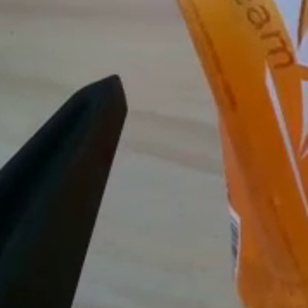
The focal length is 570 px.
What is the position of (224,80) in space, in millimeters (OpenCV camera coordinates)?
(15, -16, 124)

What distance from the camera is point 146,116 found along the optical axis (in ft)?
1.123

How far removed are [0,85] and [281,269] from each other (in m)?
0.307

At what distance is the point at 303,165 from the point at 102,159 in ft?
0.145

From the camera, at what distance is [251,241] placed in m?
0.159

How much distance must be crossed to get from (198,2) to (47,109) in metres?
0.271

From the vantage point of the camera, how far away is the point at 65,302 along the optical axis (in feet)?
0.326

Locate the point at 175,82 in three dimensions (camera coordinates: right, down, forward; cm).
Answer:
(1.4, -4.5, 36.6)

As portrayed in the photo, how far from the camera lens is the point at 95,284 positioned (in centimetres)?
25.0

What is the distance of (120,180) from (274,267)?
0.506ft

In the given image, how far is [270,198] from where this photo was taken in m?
0.139

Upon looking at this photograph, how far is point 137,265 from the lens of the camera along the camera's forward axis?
25.2 centimetres

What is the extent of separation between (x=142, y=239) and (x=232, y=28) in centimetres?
16.4

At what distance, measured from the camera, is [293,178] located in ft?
0.428

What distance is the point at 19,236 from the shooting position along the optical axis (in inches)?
3.54

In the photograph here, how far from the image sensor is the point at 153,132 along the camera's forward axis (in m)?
0.328

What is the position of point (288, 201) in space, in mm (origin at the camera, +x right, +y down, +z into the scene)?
(32, 12, 136)
